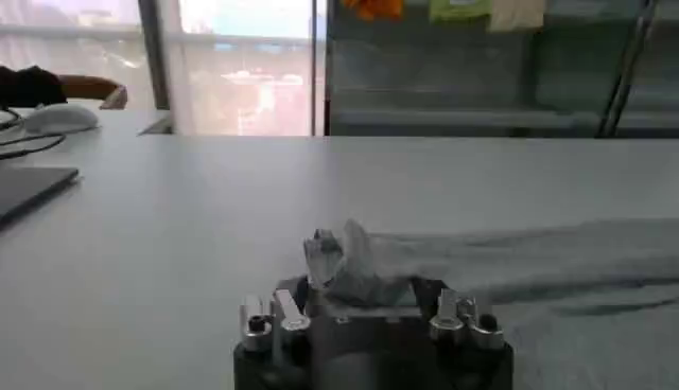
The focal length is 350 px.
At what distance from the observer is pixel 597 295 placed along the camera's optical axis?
244mm

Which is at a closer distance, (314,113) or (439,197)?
(439,197)

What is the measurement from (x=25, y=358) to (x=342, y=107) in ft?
3.606

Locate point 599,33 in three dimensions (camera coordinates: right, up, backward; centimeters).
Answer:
(88.5, 56.7, -118.5)

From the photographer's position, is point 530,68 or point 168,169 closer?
point 168,169

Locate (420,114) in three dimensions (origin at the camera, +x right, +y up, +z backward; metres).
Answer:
(0.268, 0.283, -1.173)

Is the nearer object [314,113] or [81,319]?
[81,319]

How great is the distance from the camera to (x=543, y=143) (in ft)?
2.122

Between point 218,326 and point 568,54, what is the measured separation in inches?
62.87

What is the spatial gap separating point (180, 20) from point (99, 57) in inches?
16.34

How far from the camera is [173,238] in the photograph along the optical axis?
29.2 centimetres

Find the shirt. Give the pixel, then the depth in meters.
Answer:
(355, 276), 0.218 meters

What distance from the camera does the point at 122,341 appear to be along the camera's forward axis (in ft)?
0.634

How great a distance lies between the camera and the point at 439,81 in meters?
1.514

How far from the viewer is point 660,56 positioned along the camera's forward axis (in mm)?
1611

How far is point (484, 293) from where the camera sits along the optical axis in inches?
9.26

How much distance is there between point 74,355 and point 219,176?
263 millimetres

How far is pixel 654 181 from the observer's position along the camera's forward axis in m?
0.478
